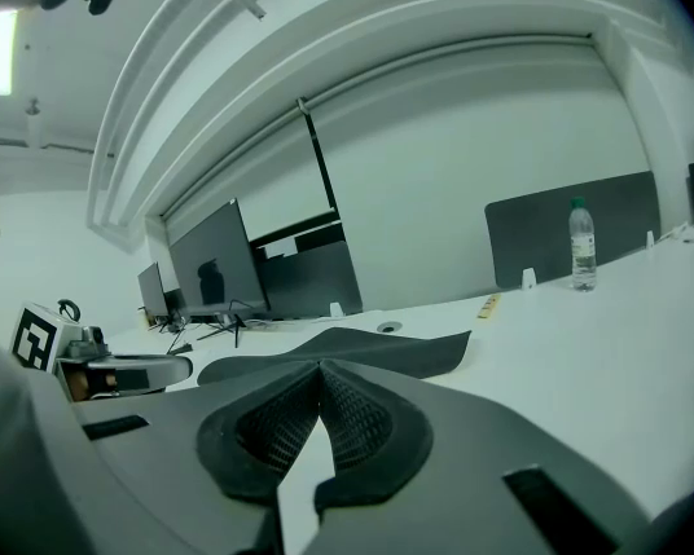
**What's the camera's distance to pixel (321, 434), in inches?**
9.2 in

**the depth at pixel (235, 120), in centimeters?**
74.7 cm

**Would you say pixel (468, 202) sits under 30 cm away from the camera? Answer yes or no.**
no

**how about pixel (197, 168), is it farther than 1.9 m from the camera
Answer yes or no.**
no

